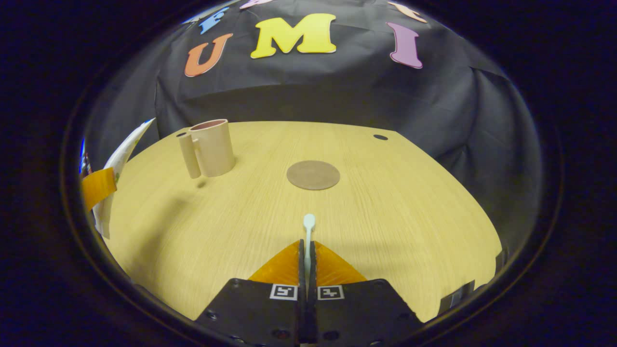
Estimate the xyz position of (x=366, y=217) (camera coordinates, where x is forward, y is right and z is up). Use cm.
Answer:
(17.9, 7.1, -5.7)

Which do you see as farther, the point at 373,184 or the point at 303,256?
the point at 373,184

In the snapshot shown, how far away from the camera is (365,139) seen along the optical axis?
0.444 metres

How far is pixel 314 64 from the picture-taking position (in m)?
0.448

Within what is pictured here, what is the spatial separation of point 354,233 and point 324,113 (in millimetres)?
565

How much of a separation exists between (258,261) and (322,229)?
8.0 cm

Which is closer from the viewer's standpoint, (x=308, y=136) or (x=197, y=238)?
(x=197, y=238)

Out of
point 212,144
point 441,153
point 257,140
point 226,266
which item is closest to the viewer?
point 226,266

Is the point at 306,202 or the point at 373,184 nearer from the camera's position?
the point at 306,202

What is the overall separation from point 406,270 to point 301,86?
0.674m

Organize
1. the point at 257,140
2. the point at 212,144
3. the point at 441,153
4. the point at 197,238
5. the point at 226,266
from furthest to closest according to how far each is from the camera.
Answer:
the point at 441,153, the point at 257,140, the point at 212,144, the point at 197,238, the point at 226,266

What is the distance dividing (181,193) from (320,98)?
1.914ft

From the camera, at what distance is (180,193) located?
0.194m

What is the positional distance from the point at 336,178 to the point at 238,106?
0.579m

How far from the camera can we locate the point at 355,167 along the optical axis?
28.7 cm

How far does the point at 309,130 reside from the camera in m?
0.490

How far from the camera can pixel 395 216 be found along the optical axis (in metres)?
0.178

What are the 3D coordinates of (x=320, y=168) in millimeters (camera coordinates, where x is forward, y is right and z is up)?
(275, 20, 17)

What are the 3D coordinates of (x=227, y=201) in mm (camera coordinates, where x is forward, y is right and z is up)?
(192, -115, -38)

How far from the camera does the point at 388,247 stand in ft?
0.453

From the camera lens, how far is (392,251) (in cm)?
13.3

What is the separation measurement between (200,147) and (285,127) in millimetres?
354

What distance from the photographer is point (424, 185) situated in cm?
24.1
